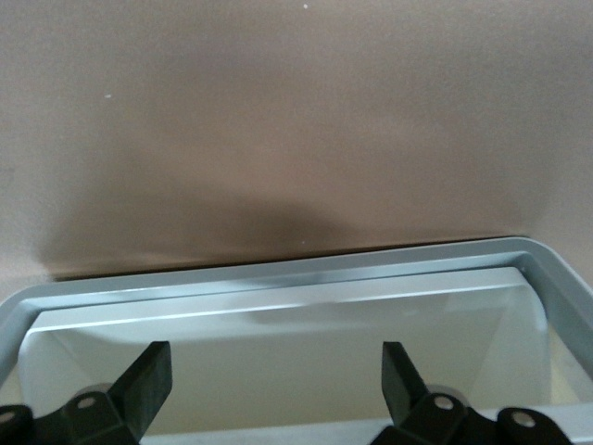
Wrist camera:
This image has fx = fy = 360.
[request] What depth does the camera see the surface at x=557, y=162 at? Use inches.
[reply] I'd estimate 6.3 in.
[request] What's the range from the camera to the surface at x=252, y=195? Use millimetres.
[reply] 167 mm.
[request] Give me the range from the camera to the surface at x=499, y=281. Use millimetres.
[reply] It's roughly 178 mm from the lens.
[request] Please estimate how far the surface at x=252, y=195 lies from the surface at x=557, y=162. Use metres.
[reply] The distance is about 0.139 m.
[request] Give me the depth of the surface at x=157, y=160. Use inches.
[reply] The camera is 6.1 in from the surface at x=157, y=160.
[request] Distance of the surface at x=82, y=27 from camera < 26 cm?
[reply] yes
